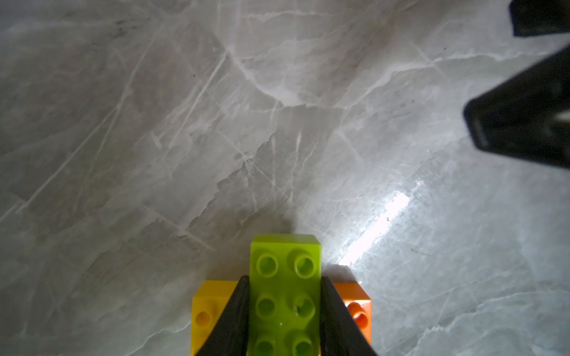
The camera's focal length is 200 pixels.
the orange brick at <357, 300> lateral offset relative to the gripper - Right by 4.0 centimetres
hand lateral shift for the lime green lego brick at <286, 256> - Right by 0.1 centimetres
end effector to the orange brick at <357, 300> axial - 0.5 centimetres
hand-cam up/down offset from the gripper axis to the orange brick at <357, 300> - Down by 1.7 centimetres
